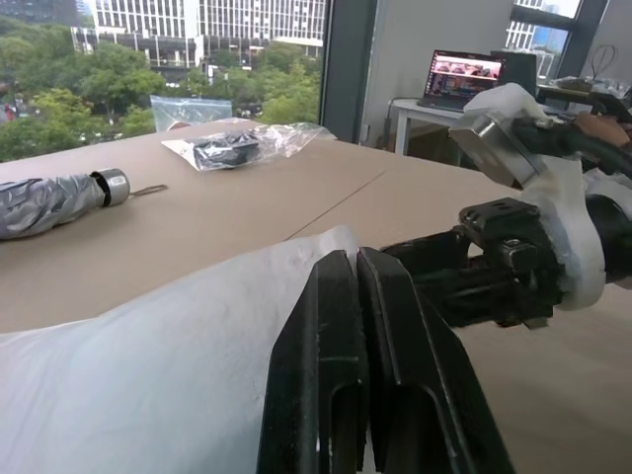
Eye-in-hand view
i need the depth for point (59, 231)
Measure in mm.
348 mm
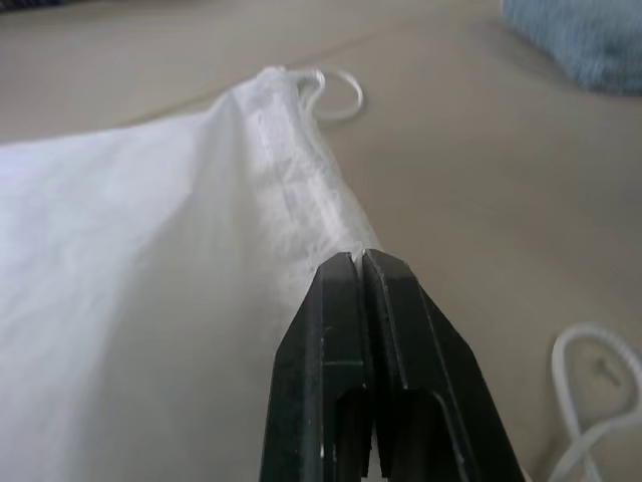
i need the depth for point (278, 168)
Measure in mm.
131 mm
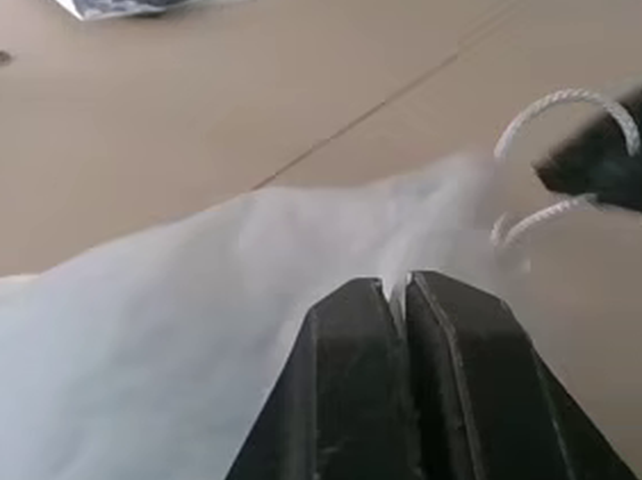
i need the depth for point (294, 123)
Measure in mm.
398 mm
